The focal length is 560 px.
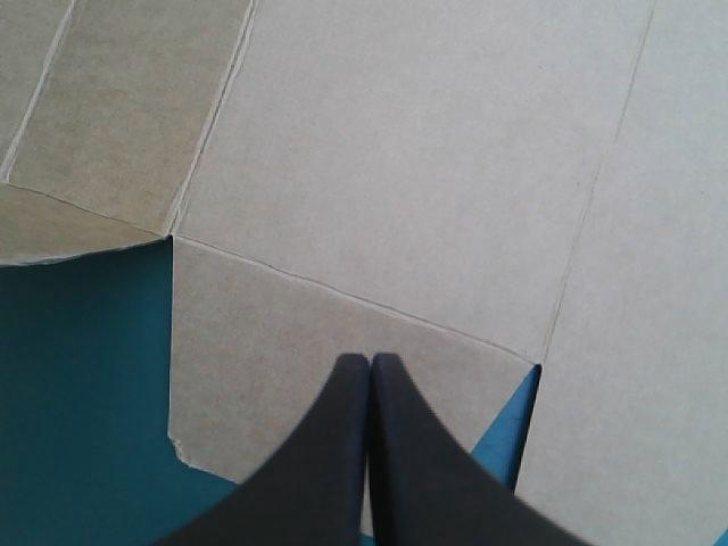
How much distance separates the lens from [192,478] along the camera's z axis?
0.241m

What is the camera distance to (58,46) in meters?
0.278

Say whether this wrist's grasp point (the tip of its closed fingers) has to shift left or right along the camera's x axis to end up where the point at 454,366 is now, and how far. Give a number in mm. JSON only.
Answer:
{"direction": "right", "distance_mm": 39}

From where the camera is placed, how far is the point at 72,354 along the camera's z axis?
0.250 meters

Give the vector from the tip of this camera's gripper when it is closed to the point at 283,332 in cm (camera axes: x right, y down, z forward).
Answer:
(-3.7, 0.7, 13.0)

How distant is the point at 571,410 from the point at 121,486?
19.7 cm

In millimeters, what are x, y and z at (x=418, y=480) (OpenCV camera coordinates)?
(7, 31, 74)

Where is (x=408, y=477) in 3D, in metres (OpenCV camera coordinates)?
(0.006, 0.031, 0.075)

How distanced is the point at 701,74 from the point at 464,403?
187 millimetres

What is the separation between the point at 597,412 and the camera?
0.814ft

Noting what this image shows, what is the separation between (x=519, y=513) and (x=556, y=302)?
0.656 feet

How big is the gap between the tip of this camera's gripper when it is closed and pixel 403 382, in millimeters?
20

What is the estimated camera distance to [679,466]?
24.4cm

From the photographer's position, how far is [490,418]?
245 millimetres

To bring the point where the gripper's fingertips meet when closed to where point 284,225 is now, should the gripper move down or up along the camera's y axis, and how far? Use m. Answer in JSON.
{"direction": "up", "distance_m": 0.042}

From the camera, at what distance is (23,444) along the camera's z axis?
0.807 feet

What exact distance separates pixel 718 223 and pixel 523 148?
9.3 cm

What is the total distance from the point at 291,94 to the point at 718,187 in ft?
0.660

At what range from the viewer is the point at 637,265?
0.255m

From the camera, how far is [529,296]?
0.254 m

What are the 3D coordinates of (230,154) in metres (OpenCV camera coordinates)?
(-0.063, -0.044, 0.266)

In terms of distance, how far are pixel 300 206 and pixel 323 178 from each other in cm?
1.7
